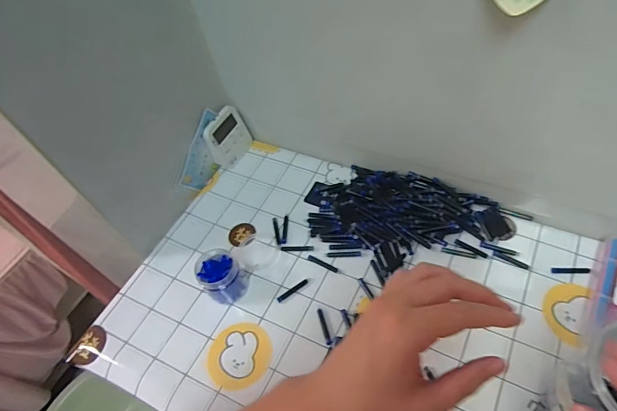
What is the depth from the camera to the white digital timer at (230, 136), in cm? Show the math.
Opposite edges: (215, 117), (239, 159)
Physical size parallel to the image plane ~ 7.8 cm
Size in the image = sqrt((239 - 215)**2 + (159 - 117)**2) = 48 px
Focal length ~ 410 px
Depth = focal length * physical size / size in the image = 410 * 7.8 / 48 = 66.6 cm
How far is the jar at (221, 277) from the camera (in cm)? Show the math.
Opposite edges: (202, 257), (242, 297)
Physical size parallel to the image plane ~ 7.2 cm
Size in the image = sqrt((242 - 202)**2 + (297 - 257)**2) = 57 px
Depth = focal length * physical size / size in the image = 410 * 7.2 / 57 = 51.8 cm
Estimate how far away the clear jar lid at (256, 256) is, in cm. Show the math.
Opposite edges: (240, 264), (274, 245)
Physical size parallel to the image plane ~ 5.4 cm
Size in the image = sqrt((274 - 240)**2 + (264 - 245)**2) = 39 px
Depth = focal length * physical size / size in the image = 410 * 5.4 / 39 = 56.8 cm
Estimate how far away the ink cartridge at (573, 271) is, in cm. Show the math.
Opposite edges: (550, 270), (590, 270)
Physical size parallel to the image plane ~ 5.1 cm
Size in the image = 590 - 550 = 40 px
Depth = focal length * physical size / size in the image = 410 * 5.1 / 40 = 52.3 cm
